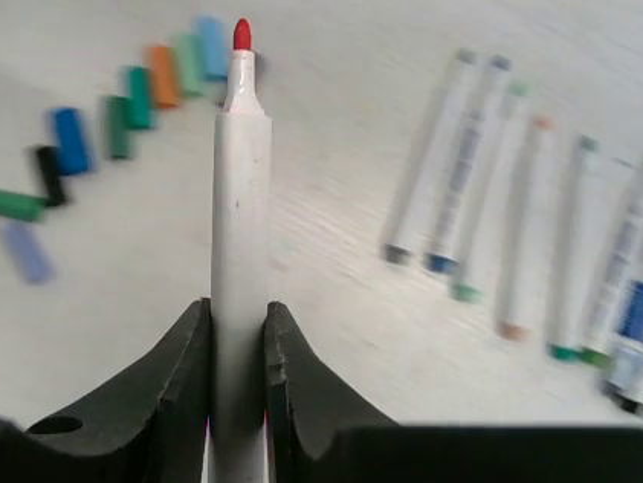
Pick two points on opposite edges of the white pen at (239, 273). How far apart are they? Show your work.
Real size ≈ 1.2 cm
Edges: (211, 273), (266, 274)
Size in pixels = sqrt((266 - 211)^2 + (274 - 273)^2) = 55 px
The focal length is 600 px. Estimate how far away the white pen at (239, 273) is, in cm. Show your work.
Distance from the camera = focal length * real size / size in pixels = 600 * 1.2 / 55 = 13.1 cm
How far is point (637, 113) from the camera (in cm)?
30.5
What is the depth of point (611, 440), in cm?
3.4
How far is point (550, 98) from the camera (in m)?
0.305
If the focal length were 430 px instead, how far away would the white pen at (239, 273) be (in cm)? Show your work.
Distance from the camera = focal length * real size / size in pixels = 430 * 1.2 / 55 = 9.4 cm
